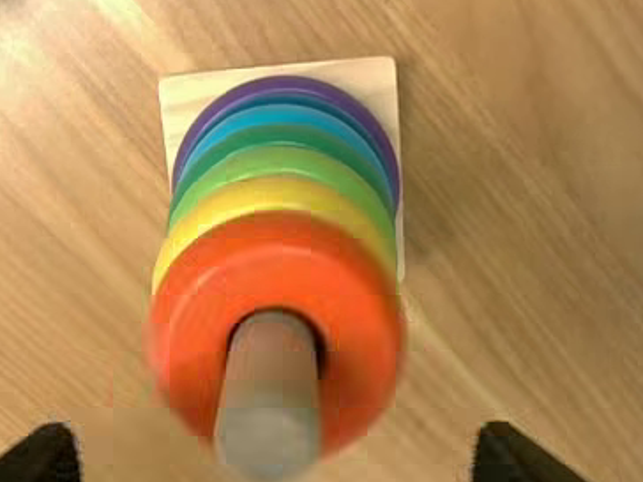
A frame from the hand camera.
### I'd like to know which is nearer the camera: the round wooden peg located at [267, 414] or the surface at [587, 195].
Pretty sure it's the round wooden peg located at [267, 414].

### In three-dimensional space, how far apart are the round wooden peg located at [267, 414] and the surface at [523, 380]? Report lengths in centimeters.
Estimated: 23.2 cm.

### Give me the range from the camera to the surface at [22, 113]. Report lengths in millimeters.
Estimated at 253 mm.

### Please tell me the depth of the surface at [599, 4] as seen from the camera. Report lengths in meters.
It's about 0.254 m away.

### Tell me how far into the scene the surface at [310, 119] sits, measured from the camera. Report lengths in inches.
Approximately 7.1 in.

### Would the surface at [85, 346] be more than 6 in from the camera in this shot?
yes

